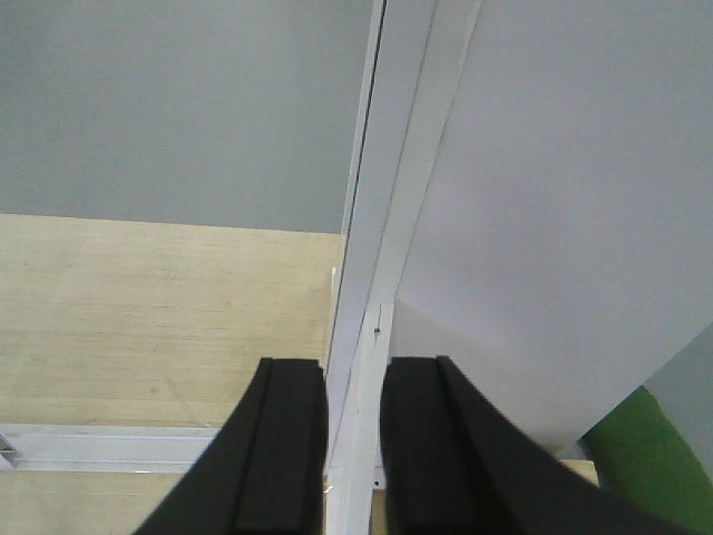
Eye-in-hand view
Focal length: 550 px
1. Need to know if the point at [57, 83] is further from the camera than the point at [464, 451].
Yes
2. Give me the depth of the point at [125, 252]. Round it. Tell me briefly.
Roughly 129 centimetres from the viewpoint.
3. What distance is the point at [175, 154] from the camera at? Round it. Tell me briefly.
About 157 centimetres.
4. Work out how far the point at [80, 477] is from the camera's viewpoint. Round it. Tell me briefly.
95 centimetres from the camera.
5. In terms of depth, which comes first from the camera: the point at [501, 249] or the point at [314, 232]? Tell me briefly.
That's the point at [501, 249].
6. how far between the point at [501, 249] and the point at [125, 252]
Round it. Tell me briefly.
I get 101 centimetres.
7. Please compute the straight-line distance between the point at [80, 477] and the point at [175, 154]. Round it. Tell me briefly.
Close to 91 centimetres.
